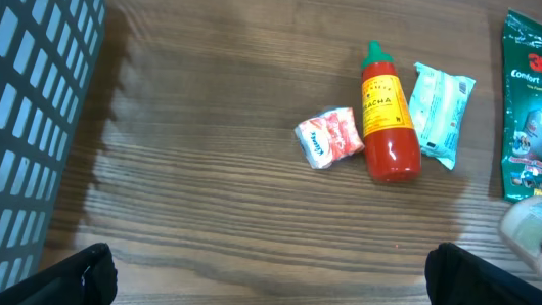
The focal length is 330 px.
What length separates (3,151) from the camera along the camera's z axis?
20.9 centimetres

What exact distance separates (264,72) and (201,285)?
0.831ft

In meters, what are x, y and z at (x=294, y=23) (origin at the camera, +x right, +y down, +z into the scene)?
(0.031, -0.171, 0.434)

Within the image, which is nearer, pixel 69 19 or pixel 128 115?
pixel 69 19

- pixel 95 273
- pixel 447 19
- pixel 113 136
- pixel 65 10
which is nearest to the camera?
pixel 95 273

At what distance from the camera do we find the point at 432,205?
16.25 inches

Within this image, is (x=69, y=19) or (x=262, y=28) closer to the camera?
(x=69, y=19)

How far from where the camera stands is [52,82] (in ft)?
0.837

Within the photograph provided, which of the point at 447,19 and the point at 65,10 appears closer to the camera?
the point at 65,10

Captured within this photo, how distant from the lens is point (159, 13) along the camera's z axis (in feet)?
1.323

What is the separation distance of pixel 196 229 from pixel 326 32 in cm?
30.0

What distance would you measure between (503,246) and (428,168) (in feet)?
0.447

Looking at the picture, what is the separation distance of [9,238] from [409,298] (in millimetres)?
391

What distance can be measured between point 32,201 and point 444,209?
0.436 metres

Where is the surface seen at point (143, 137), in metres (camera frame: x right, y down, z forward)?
(-0.141, -0.017, 0.368)

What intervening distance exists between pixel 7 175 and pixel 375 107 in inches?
13.39

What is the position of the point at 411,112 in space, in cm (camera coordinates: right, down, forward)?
(17.4, -5.0, 40.6)

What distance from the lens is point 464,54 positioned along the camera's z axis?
18.66 inches

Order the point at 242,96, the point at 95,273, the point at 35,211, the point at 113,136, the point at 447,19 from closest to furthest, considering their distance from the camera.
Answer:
the point at 95,273 < the point at 35,211 < the point at 113,136 < the point at 242,96 < the point at 447,19

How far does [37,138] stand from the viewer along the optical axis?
0.250 metres

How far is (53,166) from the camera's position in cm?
29.6

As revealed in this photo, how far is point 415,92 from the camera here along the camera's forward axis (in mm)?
410

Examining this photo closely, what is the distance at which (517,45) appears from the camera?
1.570 feet
